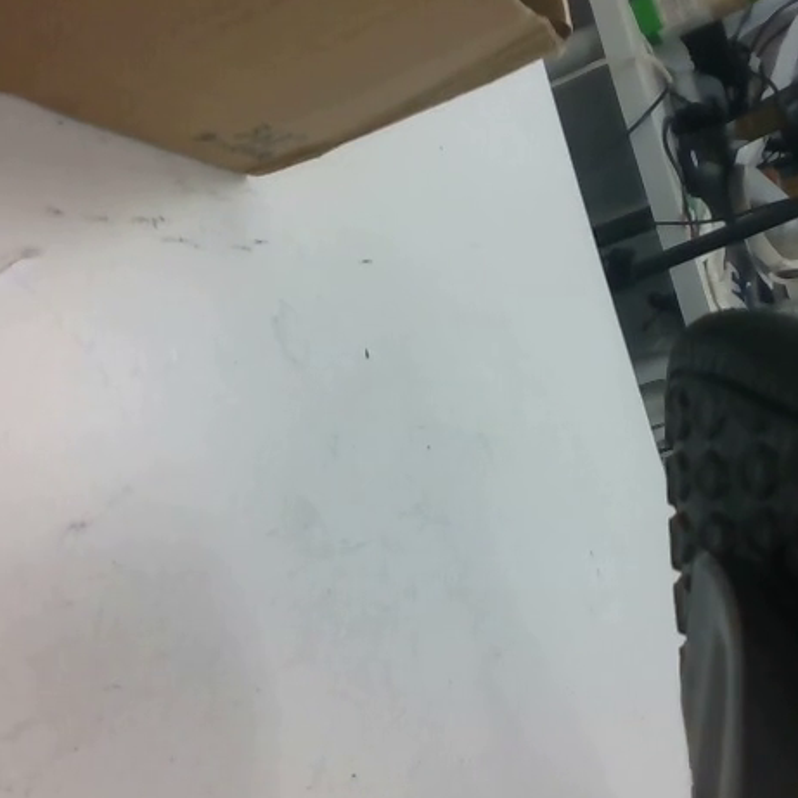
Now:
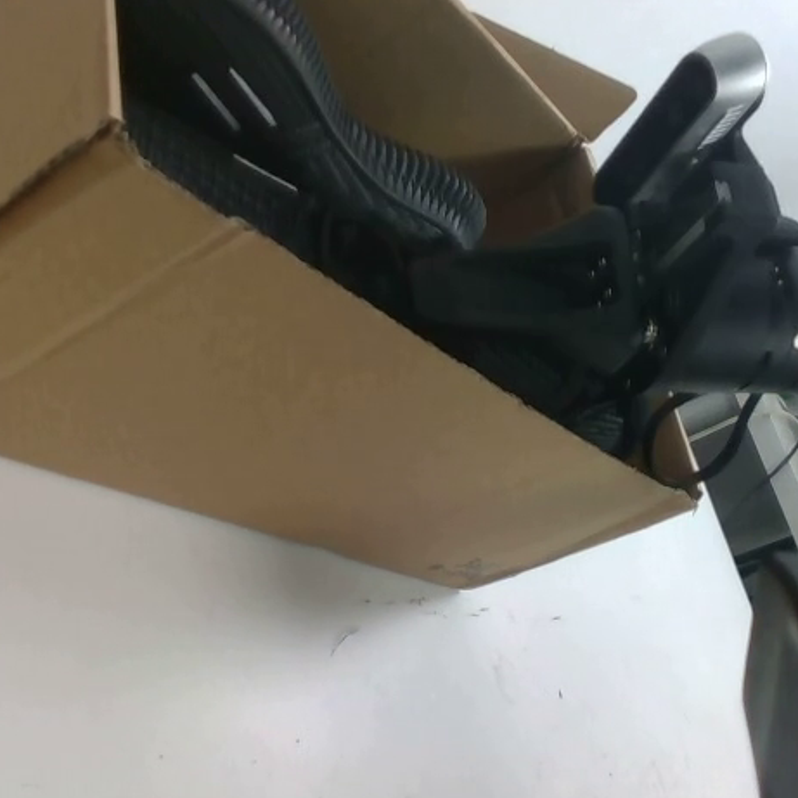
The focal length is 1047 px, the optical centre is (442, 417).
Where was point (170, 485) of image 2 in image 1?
out of view
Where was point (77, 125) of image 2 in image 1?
out of view
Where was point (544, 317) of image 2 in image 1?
out of view
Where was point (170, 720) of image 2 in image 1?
out of view
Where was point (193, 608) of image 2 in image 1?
out of view
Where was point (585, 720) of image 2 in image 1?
[400, 385]
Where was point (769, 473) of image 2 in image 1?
[629, 127]
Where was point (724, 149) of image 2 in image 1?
moved
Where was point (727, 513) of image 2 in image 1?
[581, 173]
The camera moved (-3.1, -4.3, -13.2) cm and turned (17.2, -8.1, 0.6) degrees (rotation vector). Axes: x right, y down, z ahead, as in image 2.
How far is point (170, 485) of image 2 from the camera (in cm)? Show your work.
Match in image 1: out of view, so can't triangulate
Depth by eye ~ 34.9 cm
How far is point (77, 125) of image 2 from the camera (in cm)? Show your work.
Match in image 1: out of view, so can't triangulate
Depth by eye ~ 21.4 cm
